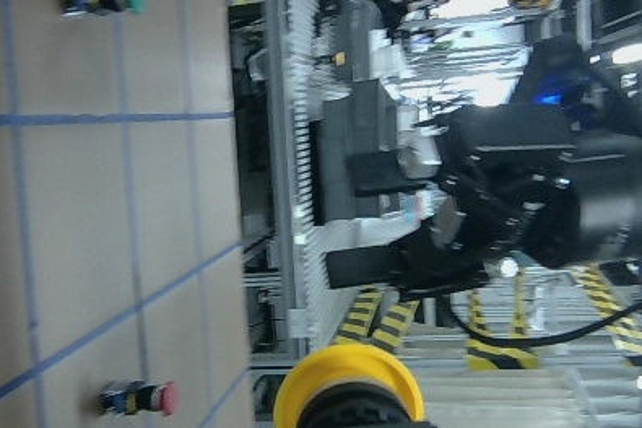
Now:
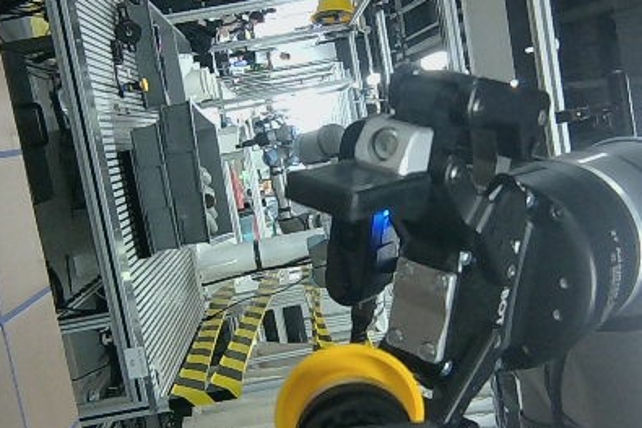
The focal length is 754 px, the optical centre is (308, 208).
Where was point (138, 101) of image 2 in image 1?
[331, 74]
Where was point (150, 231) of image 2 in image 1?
[325, 201]
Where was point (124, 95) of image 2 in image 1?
[319, 67]
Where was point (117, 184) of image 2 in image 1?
[303, 152]
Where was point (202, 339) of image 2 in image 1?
[358, 310]
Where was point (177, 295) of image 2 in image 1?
hidden
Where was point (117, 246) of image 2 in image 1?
[295, 211]
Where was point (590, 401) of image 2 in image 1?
moved
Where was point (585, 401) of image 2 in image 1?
moved
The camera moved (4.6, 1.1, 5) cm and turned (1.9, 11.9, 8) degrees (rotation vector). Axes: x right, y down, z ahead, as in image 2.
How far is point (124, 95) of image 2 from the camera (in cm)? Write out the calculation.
Match in image 1: (319, 67)
Lens distortion: small
Without the rotation = (319, 67) rotated by (-1.9, -11.9, -8) degrees = (143, 101)
Parallax in x = 143 − 124 = 19 px
Pixels from centre = 143 − 308 = -165 px
Depth = (focal length × move right − pixels from centre × move ahead) / parallax = (754 × 4.6 − (-165) × 5) / 19 = (3468.4 − (-825)) / 19 = 4293.4 / 19 = 226.0 cm
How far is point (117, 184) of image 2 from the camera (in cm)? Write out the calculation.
Match in image 1: (303, 152)
Lens distortion: small
Without the rotation = (303, 152) rotated by (-1.9, -11.9, -8) degrees = (138, 188)
Parallax in x = 138 − 117 = 21 px
Pixels from centre = 138 − 308 = -170 px
Depth = (focal length × move right − pixels from centre × move ahead) / parallax = (754 × 4.6 − (-170) × 5) / 21 = (3468.4 − (-850)) / 21 = 4318.4 / 21 = 205.6 cm
